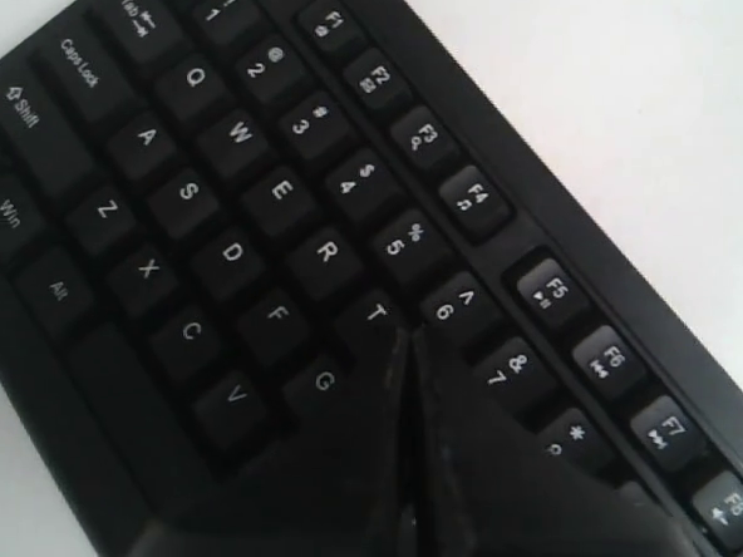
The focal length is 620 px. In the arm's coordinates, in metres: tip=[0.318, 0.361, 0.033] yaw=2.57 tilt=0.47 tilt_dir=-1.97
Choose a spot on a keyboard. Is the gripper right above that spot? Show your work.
Keyboard: pixel (255, 171)
Where the gripper would land: (413, 388)
Offset right in the picture ~ -0.040 m
Offset up in the picture ~ 0.051 m
Picture right, in the arm's axes = (cos(yaw), sin(yaw)) = (cos(2.57), sin(2.57)) = (-0.841, 0.541)
Picture up, in the arm's axes = (-sin(yaw), cos(yaw)) = (-0.541, -0.841)
Move = offset right * picture right + offset up * picture up = -0.040 * (-0.841, 0.541) + 0.051 * (-0.541, -0.841) = (0.006, -0.065) m
New position = tip + move = (0.318, 0.361) + (0.006, -0.065) = (0.324, 0.296) m
Length of the move = sqrt(0.006**2 + (-0.065)**2) = 0.065 m
Lined up (within 0.02 m)? 0.065 >= 0.02, so no
